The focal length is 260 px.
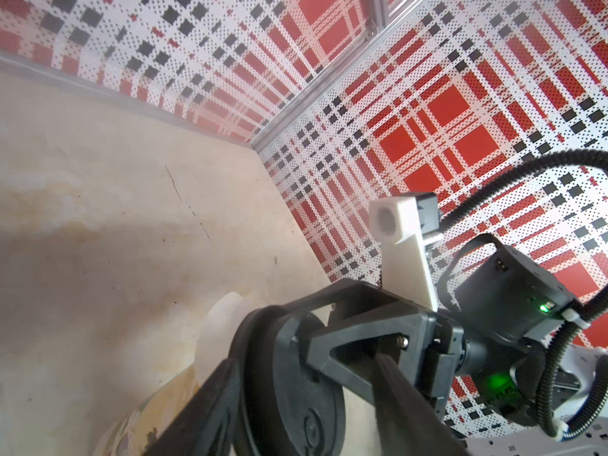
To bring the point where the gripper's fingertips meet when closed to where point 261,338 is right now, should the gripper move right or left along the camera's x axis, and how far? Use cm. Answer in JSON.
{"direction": "left", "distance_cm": 2.2}

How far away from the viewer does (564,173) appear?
57.3 centimetres

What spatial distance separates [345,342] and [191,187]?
387 mm

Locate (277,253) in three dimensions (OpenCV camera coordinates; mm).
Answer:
(-56, 53, 560)

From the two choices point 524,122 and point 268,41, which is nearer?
point 268,41

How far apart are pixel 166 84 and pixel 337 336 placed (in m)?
0.556

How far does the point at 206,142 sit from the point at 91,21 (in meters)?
0.240

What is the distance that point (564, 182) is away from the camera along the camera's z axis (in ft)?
1.884

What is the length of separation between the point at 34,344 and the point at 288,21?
0.601 metres

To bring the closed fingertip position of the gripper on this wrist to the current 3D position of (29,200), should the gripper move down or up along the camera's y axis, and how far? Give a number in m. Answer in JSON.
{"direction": "up", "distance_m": 0.074}

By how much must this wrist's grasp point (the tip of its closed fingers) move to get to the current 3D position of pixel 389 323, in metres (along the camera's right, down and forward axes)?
(0.051, 0.004, 0.060)

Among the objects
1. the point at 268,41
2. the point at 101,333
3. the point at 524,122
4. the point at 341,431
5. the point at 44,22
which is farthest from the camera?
the point at 524,122

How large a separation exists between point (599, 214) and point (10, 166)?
97.6 cm

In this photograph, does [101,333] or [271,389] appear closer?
[271,389]

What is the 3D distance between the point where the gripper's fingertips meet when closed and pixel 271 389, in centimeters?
3.1

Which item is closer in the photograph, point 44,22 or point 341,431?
point 341,431

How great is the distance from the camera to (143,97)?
0.481 metres

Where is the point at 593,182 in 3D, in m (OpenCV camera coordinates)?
(0.632, -0.094, 0.556)

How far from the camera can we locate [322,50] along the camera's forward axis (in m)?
0.643

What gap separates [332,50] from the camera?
0.662 metres

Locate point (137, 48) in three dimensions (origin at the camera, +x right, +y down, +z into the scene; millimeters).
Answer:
(-272, -274, 417)

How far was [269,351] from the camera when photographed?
0.412 ft

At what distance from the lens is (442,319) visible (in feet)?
0.568

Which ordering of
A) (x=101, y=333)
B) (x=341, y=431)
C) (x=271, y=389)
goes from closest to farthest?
(x=271, y=389)
(x=341, y=431)
(x=101, y=333)

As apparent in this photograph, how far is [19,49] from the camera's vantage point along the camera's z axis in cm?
33.1

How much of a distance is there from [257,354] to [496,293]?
0.192 meters

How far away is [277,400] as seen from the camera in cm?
11.4
